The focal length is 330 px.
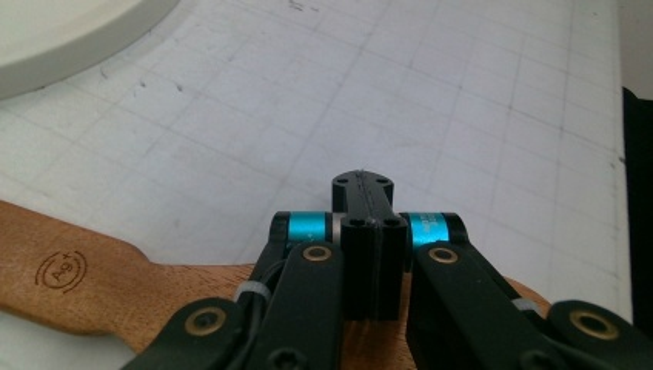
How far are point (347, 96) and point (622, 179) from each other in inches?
4.63

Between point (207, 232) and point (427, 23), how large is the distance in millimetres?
146

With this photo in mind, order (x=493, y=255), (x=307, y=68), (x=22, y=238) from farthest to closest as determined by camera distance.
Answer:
(x=307, y=68) > (x=493, y=255) > (x=22, y=238)

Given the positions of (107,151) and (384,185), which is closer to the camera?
(384,185)

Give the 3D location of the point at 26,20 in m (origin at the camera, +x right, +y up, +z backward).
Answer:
(-0.111, 0.061, -0.123)

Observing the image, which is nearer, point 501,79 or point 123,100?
point 123,100

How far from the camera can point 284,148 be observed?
12.3 centimetres

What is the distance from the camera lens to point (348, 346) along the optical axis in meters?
0.08

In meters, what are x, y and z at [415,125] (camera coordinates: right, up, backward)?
(0.036, 0.024, -0.135)

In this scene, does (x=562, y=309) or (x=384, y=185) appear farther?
(x=384, y=185)

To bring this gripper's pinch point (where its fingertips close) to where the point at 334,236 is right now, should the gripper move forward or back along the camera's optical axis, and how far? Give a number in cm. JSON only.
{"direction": "back", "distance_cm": 3.4}

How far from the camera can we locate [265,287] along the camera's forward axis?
6.6 cm

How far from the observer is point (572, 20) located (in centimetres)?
18.5

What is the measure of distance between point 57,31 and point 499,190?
0.17m

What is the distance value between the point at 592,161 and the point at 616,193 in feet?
0.05

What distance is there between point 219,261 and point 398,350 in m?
0.06

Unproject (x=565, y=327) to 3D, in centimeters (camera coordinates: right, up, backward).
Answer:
(3.8, -2.3, -5.3)

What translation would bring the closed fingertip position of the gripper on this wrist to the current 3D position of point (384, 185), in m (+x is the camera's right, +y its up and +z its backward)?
(0.005, 0.006, 0.021)

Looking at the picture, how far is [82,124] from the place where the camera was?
118mm

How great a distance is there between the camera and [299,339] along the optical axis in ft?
0.15

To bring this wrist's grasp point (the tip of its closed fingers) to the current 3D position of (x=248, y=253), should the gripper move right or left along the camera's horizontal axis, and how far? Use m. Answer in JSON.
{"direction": "left", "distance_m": 0.034}

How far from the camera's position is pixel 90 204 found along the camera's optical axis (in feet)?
0.34

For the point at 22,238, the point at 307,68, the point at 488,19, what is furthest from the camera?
the point at 488,19

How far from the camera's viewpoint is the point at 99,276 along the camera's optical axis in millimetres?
78

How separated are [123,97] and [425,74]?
125mm

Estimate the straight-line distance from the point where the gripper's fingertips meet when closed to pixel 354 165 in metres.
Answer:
0.02

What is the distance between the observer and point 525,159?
134 mm
